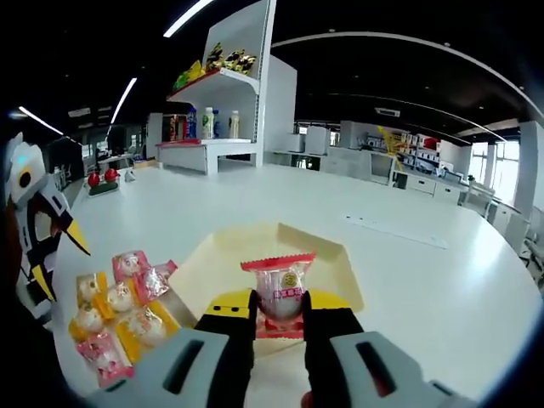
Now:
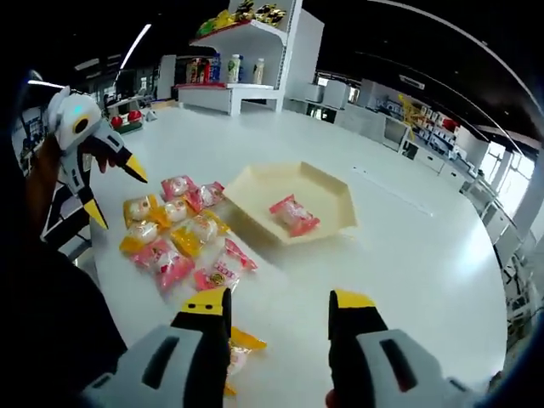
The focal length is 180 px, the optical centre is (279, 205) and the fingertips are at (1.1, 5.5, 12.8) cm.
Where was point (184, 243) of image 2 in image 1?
[126, 344]
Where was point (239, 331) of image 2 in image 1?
out of view
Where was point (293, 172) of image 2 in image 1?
[269, 236]
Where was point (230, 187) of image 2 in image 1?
[183, 269]
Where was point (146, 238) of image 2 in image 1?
[90, 327]
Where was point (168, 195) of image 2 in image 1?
[118, 276]
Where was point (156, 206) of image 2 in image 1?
[106, 288]
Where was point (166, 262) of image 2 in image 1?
[103, 365]
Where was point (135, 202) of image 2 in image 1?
[84, 280]
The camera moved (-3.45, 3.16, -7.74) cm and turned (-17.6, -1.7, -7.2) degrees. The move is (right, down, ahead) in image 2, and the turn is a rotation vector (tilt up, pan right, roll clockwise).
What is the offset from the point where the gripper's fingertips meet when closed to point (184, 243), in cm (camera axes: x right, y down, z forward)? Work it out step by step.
Match in image 1: (126, 344)
Lens distortion: too large to triangulate
Depth by eye ≈ 18.9 cm
Right of the camera ≈ -11.3 cm
Down from the camera ≈ 4.6 cm
Offset = (right, down, depth) - fingertips = (-11.3, 4.6, 18.9) - (1.1, 5.5, 12.8) = (-12.4, -0.9, 6.1) cm
Between the fingers? no
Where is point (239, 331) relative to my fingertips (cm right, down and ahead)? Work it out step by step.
Match in image 1: out of view, so can't triangulate
Depth by eye ≈ 12.8 cm
Right of the camera ≈ -3.6 cm
Down from the camera ≈ 11.2 cm
Offset = (right, down, depth) - fingertips = (-3.6, 11.2, 12.8) - (1.1, 5.5, 12.8) = (-4.7, 5.7, 0.0) cm
Between the fingers? no
